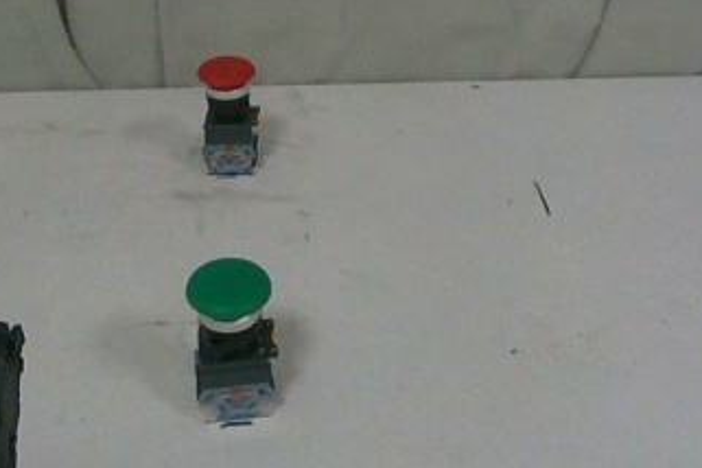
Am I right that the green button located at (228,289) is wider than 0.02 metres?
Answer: Yes.
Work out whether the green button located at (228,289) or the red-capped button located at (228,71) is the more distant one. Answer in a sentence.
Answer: Of the green button located at (228,289) and the red-capped button located at (228,71), the one with the larger depth is the red-capped button.
